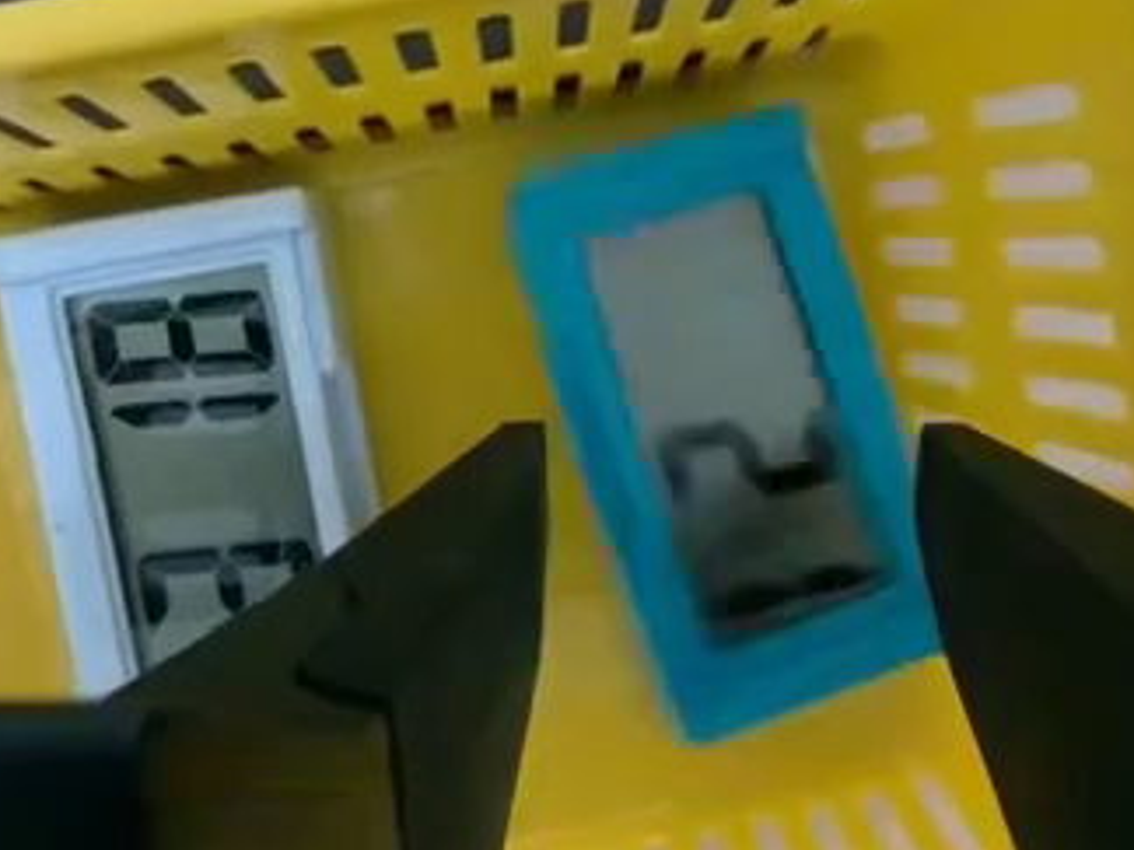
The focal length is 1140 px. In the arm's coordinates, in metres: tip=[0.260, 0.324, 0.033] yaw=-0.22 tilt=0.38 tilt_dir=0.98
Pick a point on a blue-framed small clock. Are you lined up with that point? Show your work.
Blue-framed small clock: pixel (719, 445)
Going straight down, the gripper lands at: (706, 446)
Gap right in the picture ≈ 0.002 m
Gap up in the picture ≈ 0.000 m
Picture right, in the arm's axes = (cos(yaw), sin(yaw)) = (cos(-0.22), sin(-0.22)) = (0.976, -0.218)
Picture up, in the arm's axes = (-sin(yaw), cos(yaw)) = (0.218, 0.976)
Move = gap right × picture right + gap up × picture up = 0.002 × (0.976, -0.218) + 0.000 × (0.218, 0.976) = (0.002, 0.000) m
Goal = tip + move = (0.260, 0.324) + (0.002, 0.000) = (0.262, 0.324) m
Length of the move = √(0.002² + 0.000²) = 0.002 m
Lined up (within 0.02 m)? 0.002 < 0.02, so yes
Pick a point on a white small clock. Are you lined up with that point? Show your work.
White small clock: pixel (180, 445)
Going straight down, the gripper lands at: (706, 446)
Gap right in the picture ≈ -0.056 m
Gap up in the picture ≈ -0.001 m
Picture right, in the arm's axes = (cos(yaw), sin(yaw)) = (cos(-0.22), sin(-0.22)) = (0.976, -0.218)
Picture up, in the arm's axes = (-sin(yaw), cos(yaw)) = (0.218, 0.976)
Move = gap right × picture right + gap up × picture up = -0.056 × (0.976, -0.218) + (-0.001) × (0.218, 0.976) = (-0.055, 0.011) m
Goal = tip + move = (0.260, 0.324) + (-0.055, 0.011) = (0.205, 0.335) m
Length of the move = √((-0.055)² + 0.011²) = 0.056 m
Lined up (within 0.02 m)? 0.056 ≥ 0.02, so no
